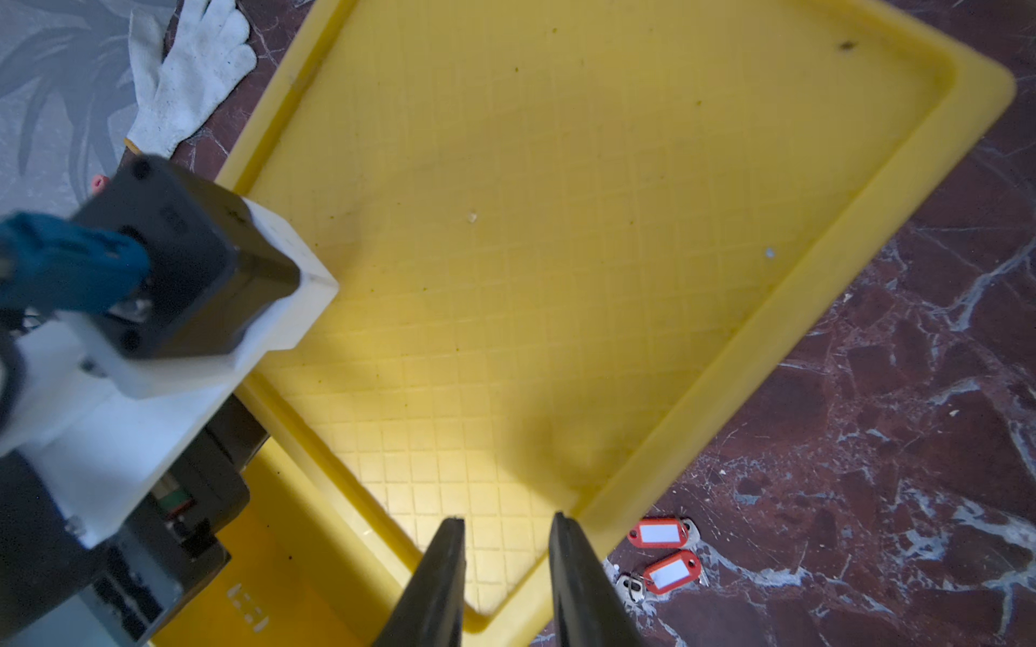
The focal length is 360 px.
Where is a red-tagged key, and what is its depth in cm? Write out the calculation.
Location: (677, 569)
Endpoints: (645, 583), (699, 561)
Apparent size = √((699 - 645)² + (583 - 561)²) = 58 px
Actual size ≈ 4.8 cm
Depth = focal length · actual size / apparent size = 360 · 4.8 / 58 = 29.8 cm
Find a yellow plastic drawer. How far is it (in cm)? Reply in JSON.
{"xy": [588, 194], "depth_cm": 10.8}
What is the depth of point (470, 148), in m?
0.117
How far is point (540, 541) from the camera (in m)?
0.108
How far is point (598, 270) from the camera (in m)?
0.107
